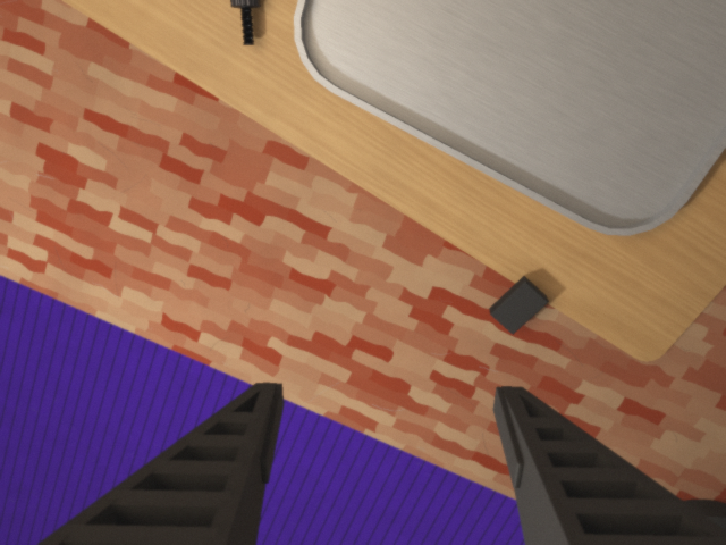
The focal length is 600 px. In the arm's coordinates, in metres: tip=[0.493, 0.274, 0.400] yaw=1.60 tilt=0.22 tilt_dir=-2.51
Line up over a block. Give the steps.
Block: at (518, 304)
Where the gripper would land: (432, 177)
Error right in the image: about 0.065 m
Error up in the image: about -0.086 m
Image right, in the arm's axes = (cos(yaw), sin(yaw)) = (cos(1.60), sin(1.60)) = (-0.029, 1.000)
Image up, in the arm's axes = (-sin(yaw), cos(yaw)) = (-1.000, -0.029)
Move = error right * image right + error up * image up = 0.065 * (-0.029, 1.000) + (-0.086) * (-1.000, -0.029) = (0.084, 0.067) m
Goal = tip + move = (0.493, 0.274) + (0.084, 0.067) = (0.577, 0.341) m
Distance to move = sqrt(0.084^2 + 0.067^2) = 0.107 m
Lined up already (within 0.02 m)? 0.107 >= 0.02, so no
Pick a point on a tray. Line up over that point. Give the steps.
Tray: at (541, 92)
Where the gripper would land: (432, 177)
Error right in the image: about 0.068 m
Error up in the image: about 0.057 m
Image right, in the arm's axes = (cos(yaw), sin(yaw)) = (cos(1.60), sin(1.60)) = (-0.029, 1.000)
Image up, in the arm's axes = (-sin(yaw), cos(yaw)) = (-1.000, -0.029)
Move = error right * image right + error up * image up = 0.068 * (-0.029, 1.000) + 0.057 * (-1.000, -0.029) = (-0.059, 0.066) m
Goal = tip + move = (0.493, 0.274) + (-0.059, 0.066) = (0.434, 0.340) m
Distance to move = sqrt((-0.059)^2 + 0.066^2) = 0.089 m
Lined up already (within 0.02 m)? 0.089 >= 0.02, so no
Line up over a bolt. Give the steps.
Bolt: at (246, 18)
Where the gripper would land: (432, 177)
Error right in the image: about -0.125 m
Error up in the image: about 0.102 m
Image right, in the arm's axes = (cos(yaw), sin(yaw)) = (cos(1.60), sin(1.60)) = (-0.029, 1.000)
Image up, in the arm's axes = (-sin(yaw), cos(yaw)) = (-1.000, -0.029)
Move = error right * image right + error up * image up = -0.125 * (-0.029, 1.000) + 0.102 * (-1.000, -0.029) = (-0.098, -0.128) m
Goal = tip + move = (0.493, 0.274) + (-0.098, -0.128) = (0.395, 0.146) m
Distance to move = sqrt((-0.098)^2 + (-0.128)^2) = 0.161 m
Lined up already (within 0.02 m)? 0.161 >= 0.02, so no
